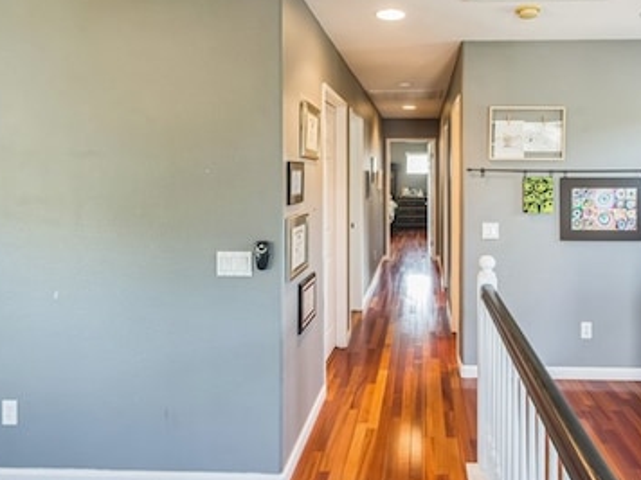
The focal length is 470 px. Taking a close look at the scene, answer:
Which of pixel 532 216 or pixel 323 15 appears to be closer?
pixel 323 15

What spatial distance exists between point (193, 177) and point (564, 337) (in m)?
2.70

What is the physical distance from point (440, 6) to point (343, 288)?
2.46 m

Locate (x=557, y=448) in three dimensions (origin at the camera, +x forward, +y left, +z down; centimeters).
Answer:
(100, -52, 45)

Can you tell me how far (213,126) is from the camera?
226 centimetres

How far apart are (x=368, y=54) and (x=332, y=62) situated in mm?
432

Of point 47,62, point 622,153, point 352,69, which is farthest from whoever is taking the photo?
point 352,69

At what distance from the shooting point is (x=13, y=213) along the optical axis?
252 cm

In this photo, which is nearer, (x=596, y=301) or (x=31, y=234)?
(x=31, y=234)

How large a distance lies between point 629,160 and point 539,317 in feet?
4.25

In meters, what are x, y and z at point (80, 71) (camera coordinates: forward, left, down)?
(2.36, 1.10, -0.81)

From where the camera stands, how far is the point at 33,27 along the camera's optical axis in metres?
2.38

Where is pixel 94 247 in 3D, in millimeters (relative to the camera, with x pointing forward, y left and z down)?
(2451, 1024, 11)

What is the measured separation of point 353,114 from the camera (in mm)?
4280

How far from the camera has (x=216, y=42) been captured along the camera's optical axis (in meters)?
2.21

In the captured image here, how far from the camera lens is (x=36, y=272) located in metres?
2.52

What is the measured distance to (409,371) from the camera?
3582 millimetres

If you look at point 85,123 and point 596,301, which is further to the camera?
point 596,301

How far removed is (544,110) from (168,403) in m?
2.88

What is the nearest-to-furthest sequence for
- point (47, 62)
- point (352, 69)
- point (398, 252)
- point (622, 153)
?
1. point (47, 62)
2. point (622, 153)
3. point (352, 69)
4. point (398, 252)

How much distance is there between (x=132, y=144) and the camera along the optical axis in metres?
2.36

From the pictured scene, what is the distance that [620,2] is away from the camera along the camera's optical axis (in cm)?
218

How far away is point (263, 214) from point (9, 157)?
1243 mm
